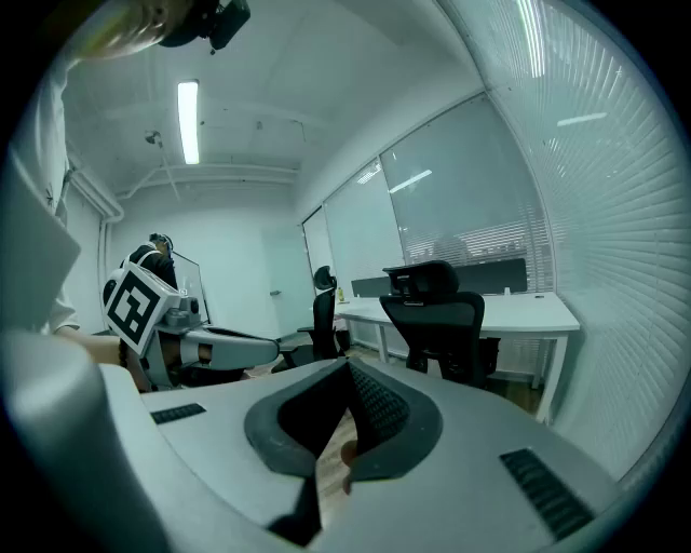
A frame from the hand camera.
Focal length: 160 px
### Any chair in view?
Yes

